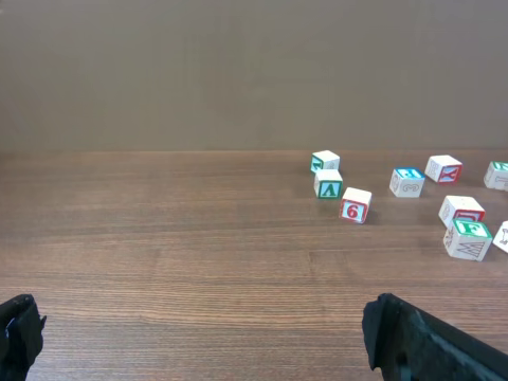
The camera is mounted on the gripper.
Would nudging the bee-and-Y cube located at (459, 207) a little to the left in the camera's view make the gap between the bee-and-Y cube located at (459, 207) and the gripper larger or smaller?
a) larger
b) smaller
b)

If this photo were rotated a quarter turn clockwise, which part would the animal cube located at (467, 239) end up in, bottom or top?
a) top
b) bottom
b)

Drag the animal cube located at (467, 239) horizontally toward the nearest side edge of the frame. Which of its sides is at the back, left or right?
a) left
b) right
a)

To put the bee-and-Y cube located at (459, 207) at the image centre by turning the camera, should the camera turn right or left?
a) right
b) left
a)

